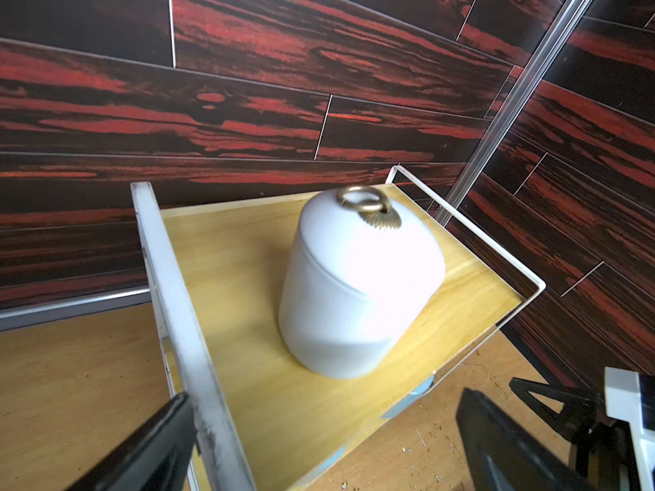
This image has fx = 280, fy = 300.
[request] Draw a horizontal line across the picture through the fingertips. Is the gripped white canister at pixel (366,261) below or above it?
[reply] above
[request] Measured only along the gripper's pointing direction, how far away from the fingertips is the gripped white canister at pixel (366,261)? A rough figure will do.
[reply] 4 centimetres
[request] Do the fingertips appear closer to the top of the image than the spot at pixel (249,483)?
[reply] yes
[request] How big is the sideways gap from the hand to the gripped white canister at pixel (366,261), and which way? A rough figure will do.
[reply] 2 centimetres to the right
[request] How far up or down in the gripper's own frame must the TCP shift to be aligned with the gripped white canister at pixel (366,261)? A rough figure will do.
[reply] 3 centimetres up
